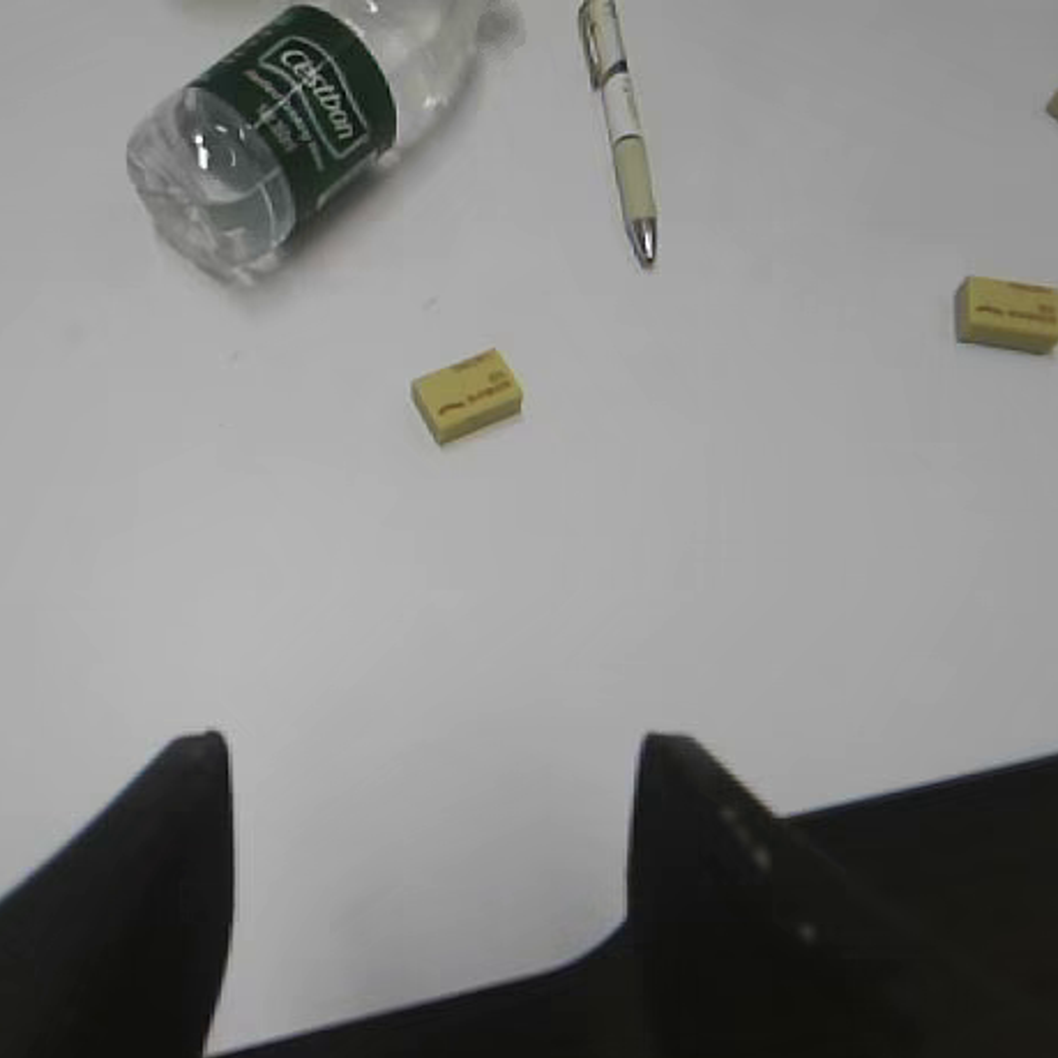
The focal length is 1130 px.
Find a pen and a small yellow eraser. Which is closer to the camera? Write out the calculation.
Pen: pixel (600, 33), depth ≈ 45.3 cm
Small yellow eraser: pixel (473, 393), depth ≈ 37.3 cm
Compare the depths: 37.3 < 45.3
Closer to the camera: small yellow eraser
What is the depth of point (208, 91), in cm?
36.9
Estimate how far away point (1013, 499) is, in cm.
37.2
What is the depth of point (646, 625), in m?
0.350
